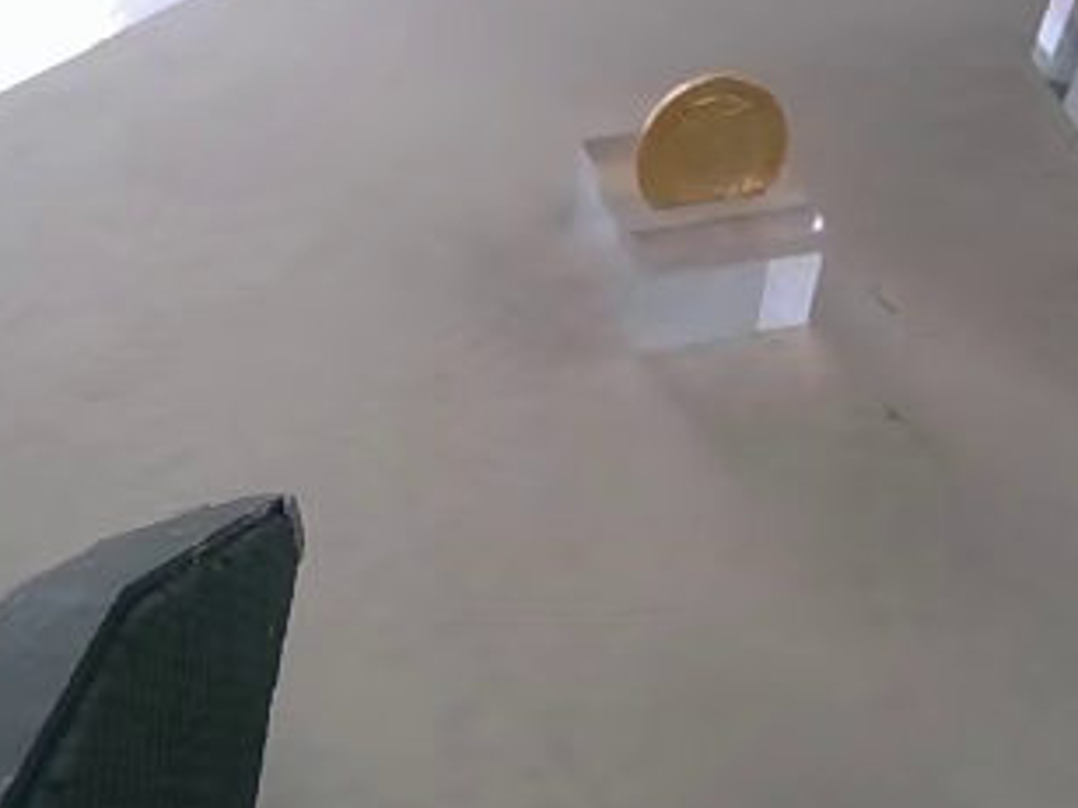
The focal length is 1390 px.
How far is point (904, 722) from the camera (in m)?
0.161
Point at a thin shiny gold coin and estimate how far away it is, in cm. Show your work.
Location: (715, 141)
Edge pixels: (639, 148), (785, 129)
Size in pixels = √((785 − 639)² + (148 − 129)²) = 147 px
Physical size ≈ 2.3 cm
Distance = focal length × physical size / size in pixels = 1390 × 2.3 / 147 = 21.7 cm
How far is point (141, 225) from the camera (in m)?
0.214
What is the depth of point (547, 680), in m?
0.160
